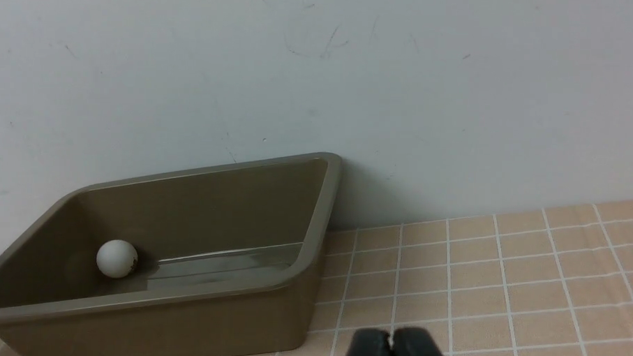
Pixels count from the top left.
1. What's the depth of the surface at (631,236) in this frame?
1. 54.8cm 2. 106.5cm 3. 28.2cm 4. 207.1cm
1
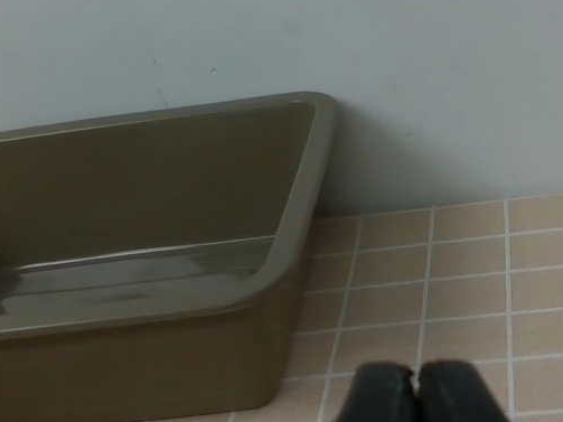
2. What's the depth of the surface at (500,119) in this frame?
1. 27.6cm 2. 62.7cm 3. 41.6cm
2
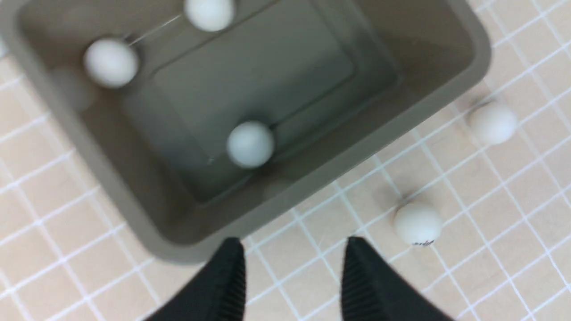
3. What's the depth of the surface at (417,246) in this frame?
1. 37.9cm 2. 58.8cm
1
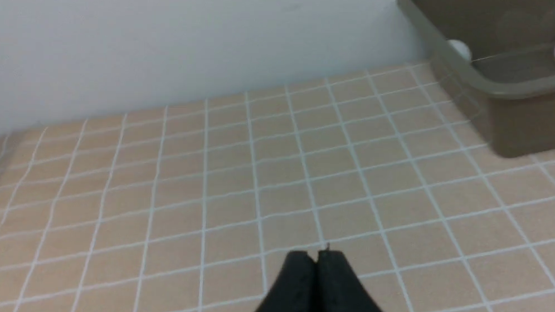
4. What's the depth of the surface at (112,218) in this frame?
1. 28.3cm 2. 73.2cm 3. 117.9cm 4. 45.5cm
4
